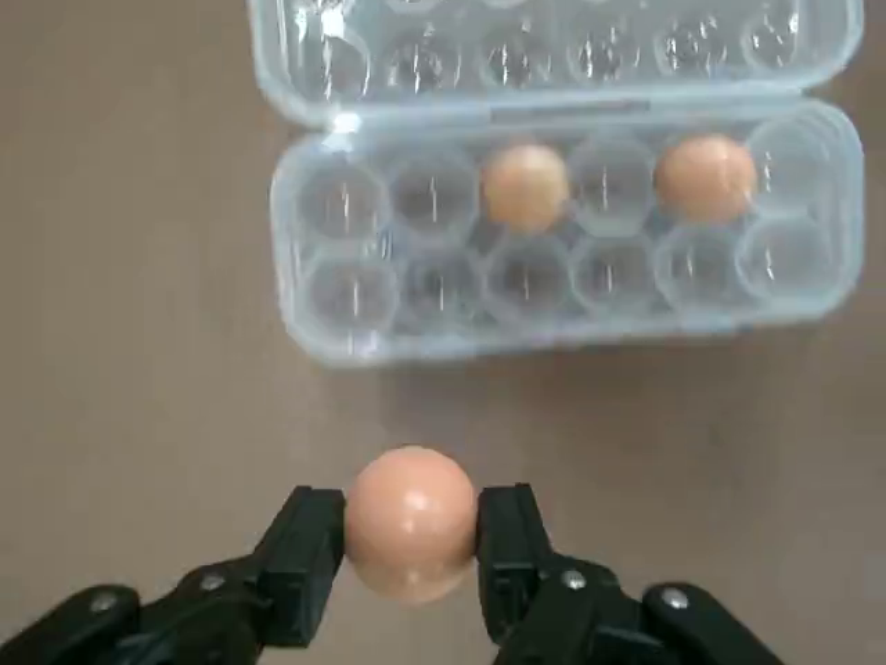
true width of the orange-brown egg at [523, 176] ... 4.3 centimeters.
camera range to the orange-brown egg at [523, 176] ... 26.1 centimeters.
